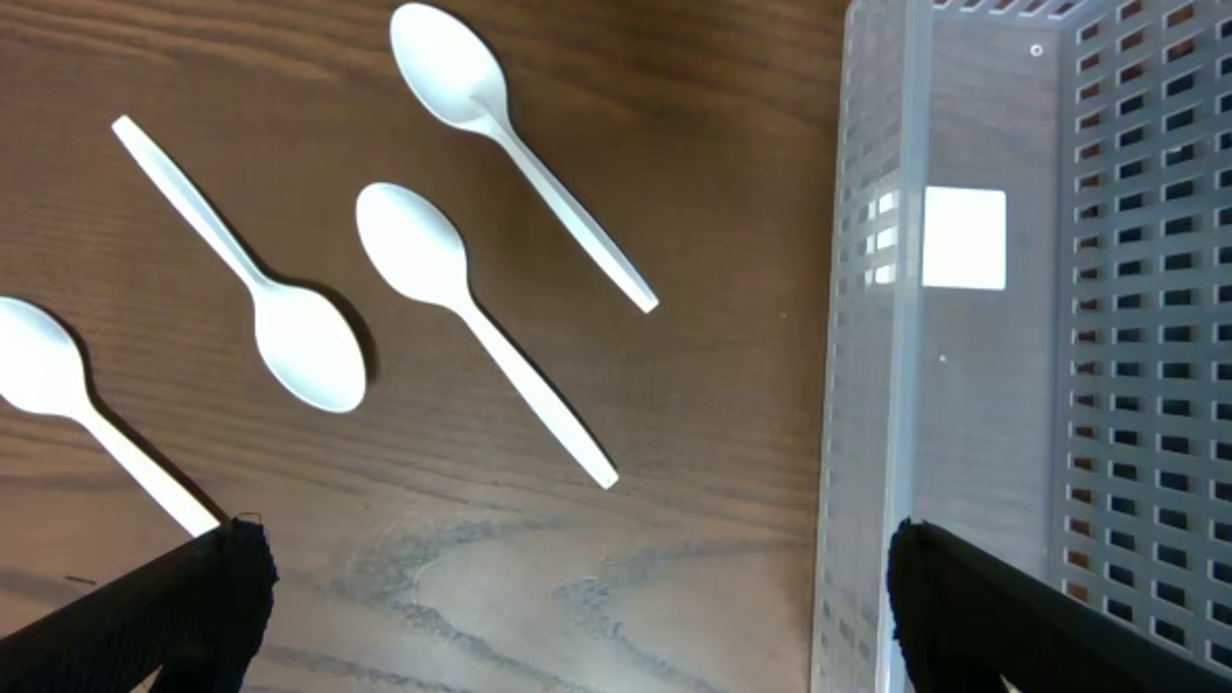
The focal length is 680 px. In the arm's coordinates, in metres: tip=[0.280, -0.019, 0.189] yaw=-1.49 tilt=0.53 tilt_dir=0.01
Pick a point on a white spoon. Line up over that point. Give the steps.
White spoon: at (25, 351)
Spot straight below the gripper: (551, 432)
Error right in the picture ≈ -0.227 m
Error up in the picture ≈ 0.032 m
Picture right, in the arm's axes = (cos(yaw), sin(yaw)) = (cos(-1.49), sin(-1.49)) = (0.081, -0.997)
Picture up, in the arm's axes = (-sin(yaw), cos(yaw)) = (0.997, 0.081)
Move = error right × picture right + error up × picture up = -0.227 × (0.081, -0.997) + 0.032 × (0.997, 0.081) = (0.014, 0.229) m
Goal = tip + move = (0.280, -0.019) + (0.014, 0.229) = (0.294, 0.210) m
Distance to move = √(0.014² + 0.229²) = 0.229 m
Lined up before moving (within 0.02 m)? 0.229 ≥ 0.02, so no
